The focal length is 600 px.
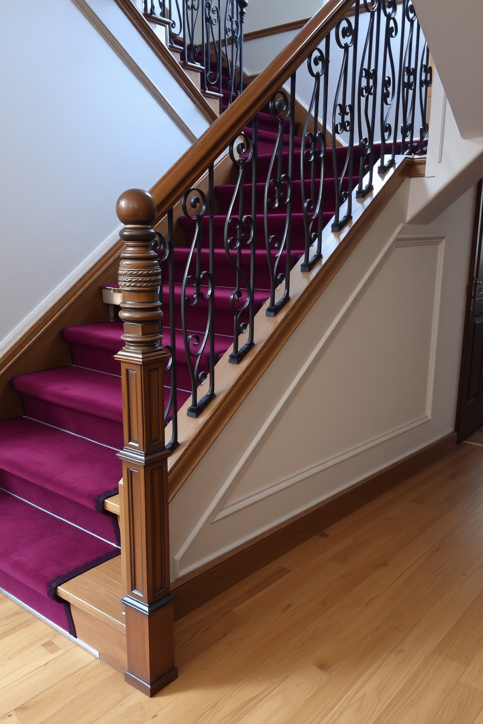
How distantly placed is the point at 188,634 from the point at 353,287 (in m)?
1.59

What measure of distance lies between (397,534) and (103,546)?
1335mm

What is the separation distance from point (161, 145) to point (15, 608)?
8.69ft

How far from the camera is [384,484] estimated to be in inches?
124

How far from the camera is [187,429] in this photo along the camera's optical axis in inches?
80.2

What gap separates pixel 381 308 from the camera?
2.95 metres

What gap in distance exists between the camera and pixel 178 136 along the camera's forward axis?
371cm

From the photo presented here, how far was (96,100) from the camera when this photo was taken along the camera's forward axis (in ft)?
10.5

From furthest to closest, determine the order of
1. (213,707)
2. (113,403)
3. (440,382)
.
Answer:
(440,382) → (113,403) → (213,707)

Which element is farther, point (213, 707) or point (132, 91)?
point (132, 91)

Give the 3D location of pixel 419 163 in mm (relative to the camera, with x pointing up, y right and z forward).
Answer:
(959, 862, 2885)

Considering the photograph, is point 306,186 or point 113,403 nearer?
point 113,403

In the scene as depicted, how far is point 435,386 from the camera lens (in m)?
3.56

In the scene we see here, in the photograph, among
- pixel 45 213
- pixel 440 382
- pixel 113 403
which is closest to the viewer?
pixel 113 403

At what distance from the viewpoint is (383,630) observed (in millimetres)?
2045

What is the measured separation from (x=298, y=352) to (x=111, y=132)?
5.85 feet

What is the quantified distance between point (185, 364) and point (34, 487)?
31.3 inches

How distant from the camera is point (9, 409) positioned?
2906 mm

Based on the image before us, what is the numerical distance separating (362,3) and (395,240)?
2.85 metres

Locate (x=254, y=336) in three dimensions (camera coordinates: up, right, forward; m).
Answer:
(0.10, 0.05, 2.27)

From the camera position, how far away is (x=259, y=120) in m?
4.43

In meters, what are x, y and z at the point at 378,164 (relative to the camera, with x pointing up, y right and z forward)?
(0.97, 0.67, 2.93)

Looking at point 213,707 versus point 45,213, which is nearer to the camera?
point 213,707
